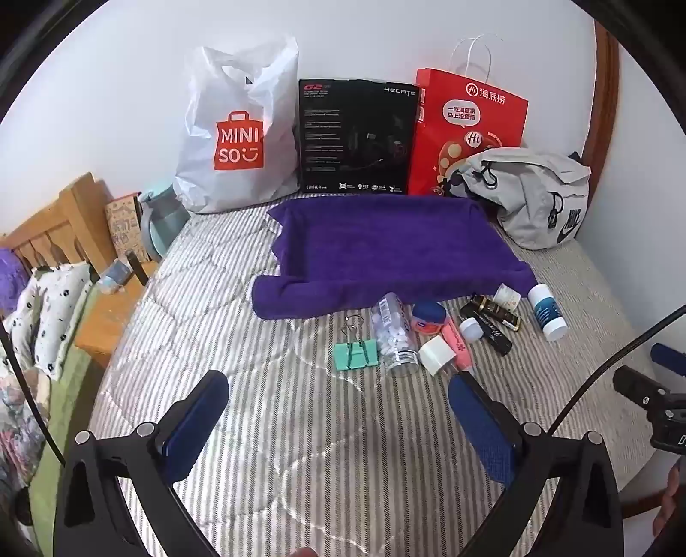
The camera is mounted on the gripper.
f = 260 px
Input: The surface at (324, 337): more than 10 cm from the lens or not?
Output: Yes
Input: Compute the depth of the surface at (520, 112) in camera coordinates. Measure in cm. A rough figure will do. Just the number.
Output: 33
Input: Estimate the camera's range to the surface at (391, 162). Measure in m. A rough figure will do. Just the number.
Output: 0.45
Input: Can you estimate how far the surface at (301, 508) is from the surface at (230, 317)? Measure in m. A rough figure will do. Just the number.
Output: 0.22
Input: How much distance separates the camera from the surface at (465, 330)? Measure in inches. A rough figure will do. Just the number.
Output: 10
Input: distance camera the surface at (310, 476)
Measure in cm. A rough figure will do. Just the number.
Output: 18
